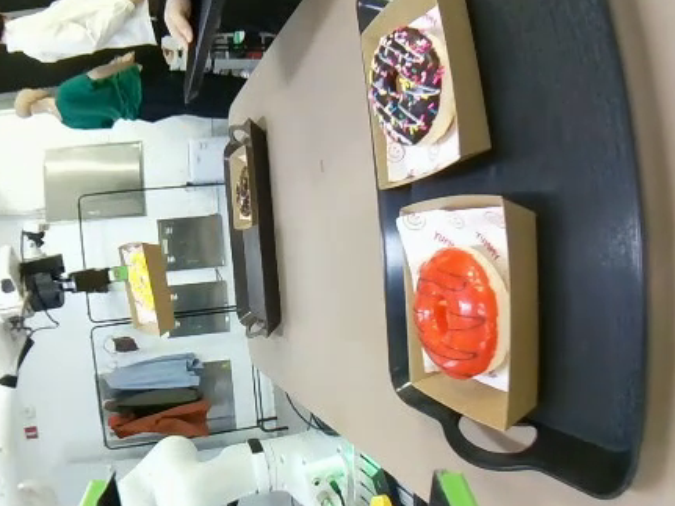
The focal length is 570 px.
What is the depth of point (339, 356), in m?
0.71
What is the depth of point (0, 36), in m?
2.14
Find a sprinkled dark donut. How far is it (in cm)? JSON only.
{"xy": [406, 69], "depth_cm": 37.3}
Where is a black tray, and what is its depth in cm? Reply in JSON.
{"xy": [563, 159], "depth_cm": 28.8}
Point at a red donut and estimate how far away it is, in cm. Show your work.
Position in the image: (461, 293)
Opposite edges: (460, 249), (460, 378)
Span in pixels = 378 - 249 = 129 px
Real span: about 8.6 cm
Depth = focal length * real span / span in pixels = 570 * 8.6 / 129 = 38.0 cm
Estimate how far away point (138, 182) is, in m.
4.36
